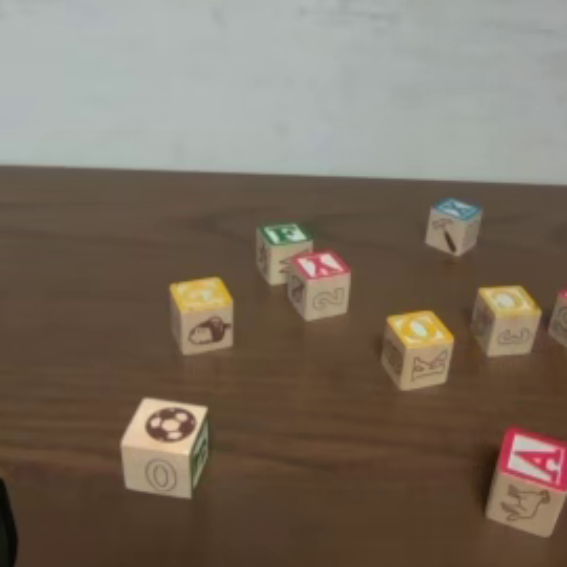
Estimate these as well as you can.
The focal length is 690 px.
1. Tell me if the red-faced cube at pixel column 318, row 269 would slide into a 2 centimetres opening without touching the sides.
No
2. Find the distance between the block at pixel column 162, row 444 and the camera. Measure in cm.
Approximately 28.7 centimetres
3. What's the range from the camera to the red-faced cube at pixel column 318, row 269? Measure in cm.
Approximately 42.1 centimetres
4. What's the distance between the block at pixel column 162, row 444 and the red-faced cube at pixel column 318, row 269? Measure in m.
Approximately 0.165 metres
